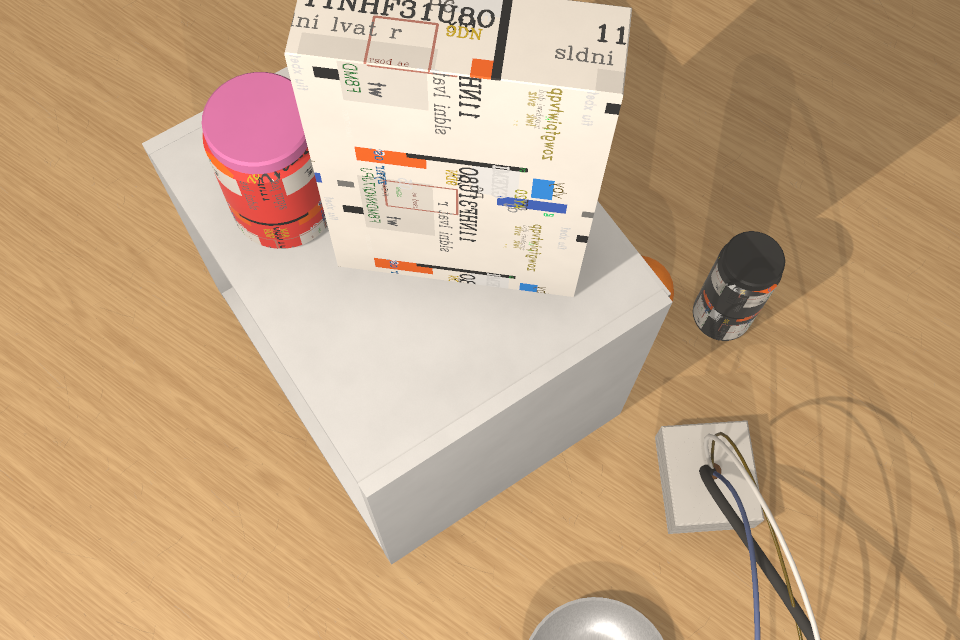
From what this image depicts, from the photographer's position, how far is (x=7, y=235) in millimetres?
1216

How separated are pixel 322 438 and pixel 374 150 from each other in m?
0.497

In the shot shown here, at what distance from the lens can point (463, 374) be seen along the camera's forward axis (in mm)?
840

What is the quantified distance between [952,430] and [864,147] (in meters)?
0.346

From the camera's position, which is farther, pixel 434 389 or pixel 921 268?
pixel 921 268

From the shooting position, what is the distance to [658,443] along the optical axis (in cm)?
112.3

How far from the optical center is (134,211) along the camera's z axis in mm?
1230

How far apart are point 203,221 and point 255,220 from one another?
7.9 cm

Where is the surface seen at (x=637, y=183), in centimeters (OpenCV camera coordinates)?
(18.1, -15.7, 125.3)

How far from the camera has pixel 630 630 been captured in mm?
1055

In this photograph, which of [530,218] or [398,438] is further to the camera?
[398,438]

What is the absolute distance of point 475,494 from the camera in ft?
3.426

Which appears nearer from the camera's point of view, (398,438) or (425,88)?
(425,88)

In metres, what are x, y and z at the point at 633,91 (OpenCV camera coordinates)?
(0.183, -0.273, 1.299)

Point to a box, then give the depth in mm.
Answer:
(460, 132), 658 mm

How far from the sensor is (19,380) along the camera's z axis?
1.154 meters

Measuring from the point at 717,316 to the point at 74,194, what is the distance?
729mm

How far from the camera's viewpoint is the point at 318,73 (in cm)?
62.0
